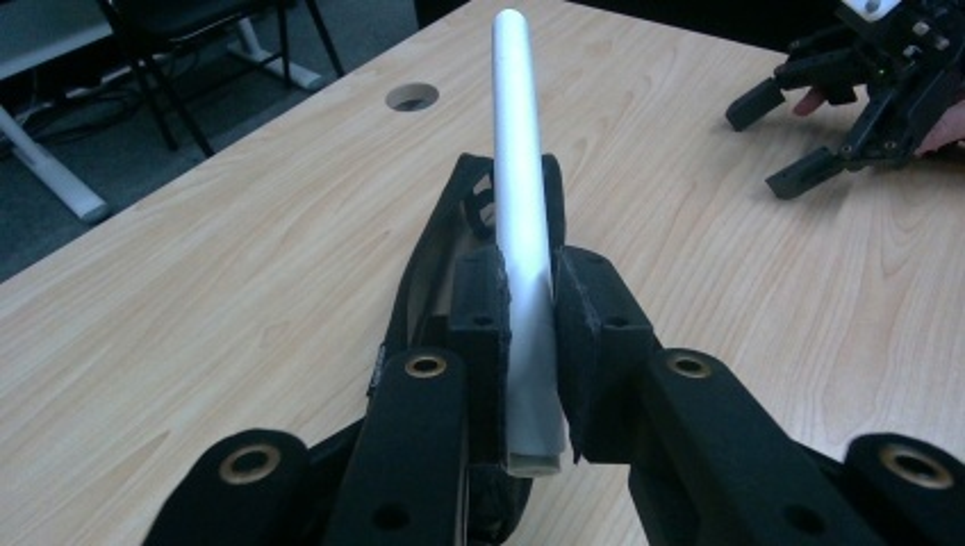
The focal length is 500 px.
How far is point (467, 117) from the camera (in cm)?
43.4
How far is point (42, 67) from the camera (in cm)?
159.8
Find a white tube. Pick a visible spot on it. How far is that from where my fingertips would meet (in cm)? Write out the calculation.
Where the fingertips would meet: at (524, 306), depth ≈ 11.4 cm
White tube: at (533, 412), depth ≈ 9.1 cm
Forward = object depth − fingertip depth = 9.1 − 11.4 = -2.3 cm
Right of the fingertips ≈ 0.0 cm
Down from the fingertips ≈ 1.8 cm
Total distance = √(forward² + right² + down²) = √((-2.3)² + 0.0² + 1.8²) = 2.9 cm
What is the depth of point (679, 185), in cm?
36.2
